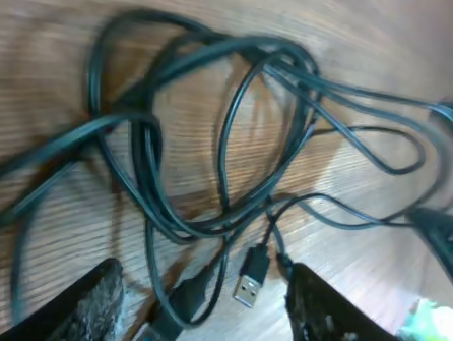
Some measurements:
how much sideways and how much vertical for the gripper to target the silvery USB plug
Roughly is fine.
right by 2 centimetres / down by 7 centimetres

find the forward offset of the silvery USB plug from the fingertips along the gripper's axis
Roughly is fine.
around 7 centimetres

